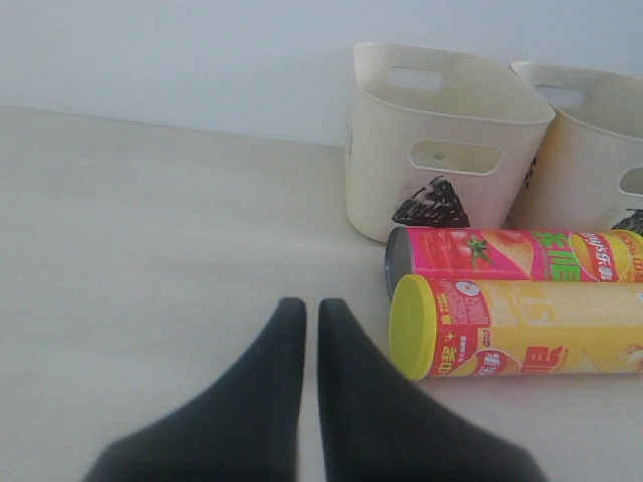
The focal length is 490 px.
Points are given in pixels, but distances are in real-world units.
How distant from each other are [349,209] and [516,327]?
22.5 centimetres

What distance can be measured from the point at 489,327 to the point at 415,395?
257 millimetres

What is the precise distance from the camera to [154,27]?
0.590 meters

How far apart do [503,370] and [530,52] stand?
43.6 cm

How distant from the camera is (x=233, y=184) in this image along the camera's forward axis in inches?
21.54

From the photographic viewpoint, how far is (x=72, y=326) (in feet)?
1.141

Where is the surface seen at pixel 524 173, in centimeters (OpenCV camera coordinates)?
(18.7, -4.1, 45.3)

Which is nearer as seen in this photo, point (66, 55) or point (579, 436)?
point (579, 436)

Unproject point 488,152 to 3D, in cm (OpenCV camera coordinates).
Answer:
(15.1, -5.9, 44.2)

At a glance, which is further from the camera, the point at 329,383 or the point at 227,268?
the point at 227,268

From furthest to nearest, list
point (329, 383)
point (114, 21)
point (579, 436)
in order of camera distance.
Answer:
1. point (114, 21)
2. point (579, 436)
3. point (329, 383)

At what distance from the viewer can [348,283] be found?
42.2cm

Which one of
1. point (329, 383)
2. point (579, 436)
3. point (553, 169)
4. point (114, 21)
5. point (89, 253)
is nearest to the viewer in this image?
point (329, 383)

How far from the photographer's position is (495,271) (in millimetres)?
365

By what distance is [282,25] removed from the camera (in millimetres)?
588

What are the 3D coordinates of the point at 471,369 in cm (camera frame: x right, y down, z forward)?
(9.7, 9.6, 31.6)

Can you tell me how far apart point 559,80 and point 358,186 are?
326mm

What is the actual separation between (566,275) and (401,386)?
351mm

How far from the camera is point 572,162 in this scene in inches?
17.45

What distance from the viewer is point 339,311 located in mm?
108

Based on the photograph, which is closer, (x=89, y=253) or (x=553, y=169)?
(x=89, y=253)

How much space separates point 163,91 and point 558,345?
530 millimetres

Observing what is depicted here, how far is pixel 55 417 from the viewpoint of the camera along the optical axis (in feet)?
0.948
